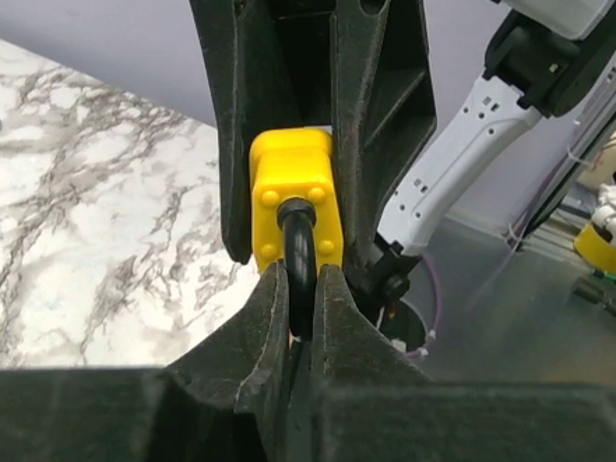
i need the depth for the point at (303, 190)
Answer in inches. Reply in plain English. The camera is 6.2 in from the point at (303, 190).
dist the point at (303, 190) to the point at (183, 270)? Answer in inches. Reply in plain English. Approximately 20.7 in.
What's the depth of the point at (183, 270) in this frame? Answer in inches. Reply in plain English. The point at (183, 270) sits about 26.0 in away.
Who is nearer to the camera, the point at (578, 158) or the point at (210, 284)? Reply in plain English. Looks like the point at (210, 284).
